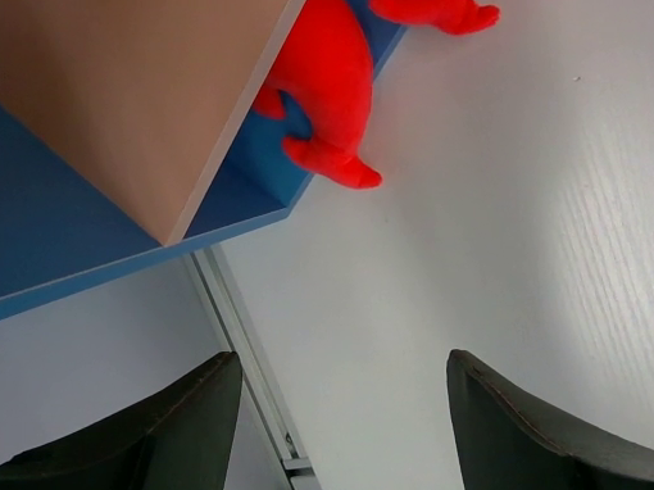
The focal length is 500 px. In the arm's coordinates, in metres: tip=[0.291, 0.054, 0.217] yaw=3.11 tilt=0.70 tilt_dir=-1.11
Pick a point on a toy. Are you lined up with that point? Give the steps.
Toy: at (450, 10)
Spot straight below the gripper: (458, 252)
Gap right in the image ≈ 0.000 m
Gap up in the image ≈ 0.128 m
Image right, in the arm's axes = (cos(yaw), sin(yaw)) = (cos(3.11), sin(3.11)) = (-1.000, 0.032)
Image up, in the arm's axes = (-sin(yaw), cos(yaw)) = (-0.032, -1.000)
Move = gap right × image right + gap up × image up = 0.000 × (-1.000, 0.032) + 0.128 × (-0.032, -1.000) = (-0.004, -0.128) m
Target = tip + move = (0.291, 0.054) + (-0.004, -0.128) = (0.287, -0.074) m
Length of the move = √((-0.004)² + (-0.128)²) = 0.128 m
Lined up (within 0.02 m)? 0.128 ≥ 0.02, so no
